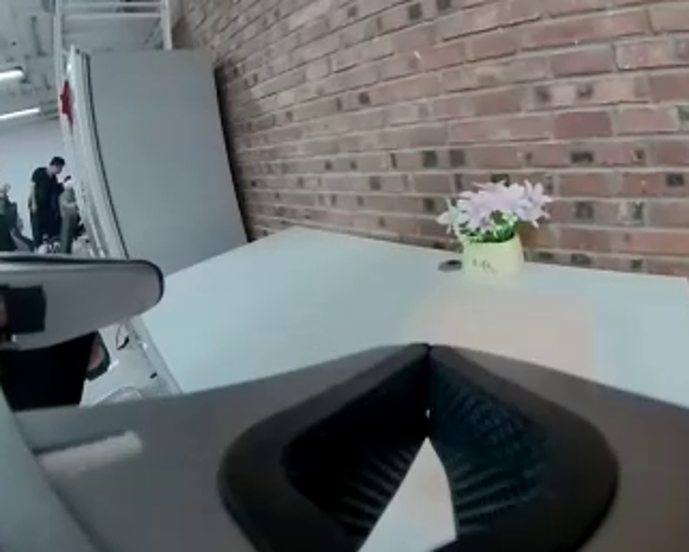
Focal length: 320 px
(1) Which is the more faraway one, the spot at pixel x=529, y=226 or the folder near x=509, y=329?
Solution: Looks like the spot at pixel x=529, y=226.
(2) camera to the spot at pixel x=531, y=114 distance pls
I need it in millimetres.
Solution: Estimated at 487 millimetres.
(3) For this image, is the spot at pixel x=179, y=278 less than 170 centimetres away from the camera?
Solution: yes
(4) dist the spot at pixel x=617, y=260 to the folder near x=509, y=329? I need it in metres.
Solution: Looks like 0.291 metres.
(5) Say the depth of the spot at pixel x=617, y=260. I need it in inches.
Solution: It's roughly 19.4 inches from the lens.
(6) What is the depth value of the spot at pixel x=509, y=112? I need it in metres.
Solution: Maybe 0.516 metres.
